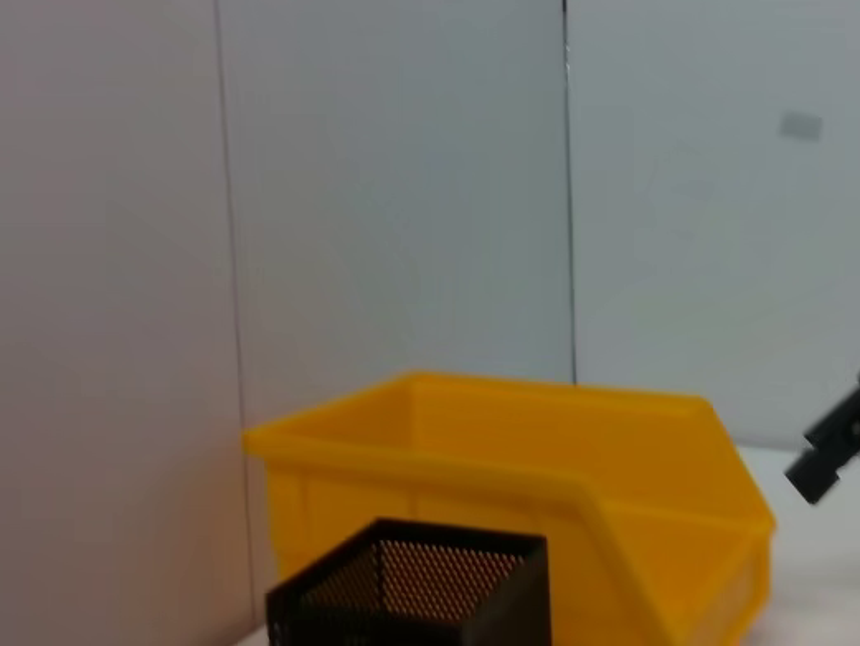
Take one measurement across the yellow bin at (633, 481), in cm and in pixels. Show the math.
Actual size ~ 24.0 cm
Opposite edges: (270, 489), (771, 533)
Size in pixels = sqrt((771 - 270)**2 + (533 - 489)**2) = 503 px
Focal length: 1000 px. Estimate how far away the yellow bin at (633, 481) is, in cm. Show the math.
Distance from the camera = focal length * actual size / size in pixels = 1000 * 24.0 / 503 = 47.7 cm
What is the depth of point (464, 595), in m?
0.376
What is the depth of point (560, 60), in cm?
86.3
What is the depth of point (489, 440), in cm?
56.2
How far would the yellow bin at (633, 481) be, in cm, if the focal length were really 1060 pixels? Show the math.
Distance from the camera = focal length * actual size / size in pixels = 1060 * 24.0 / 503 = 50.6 cm
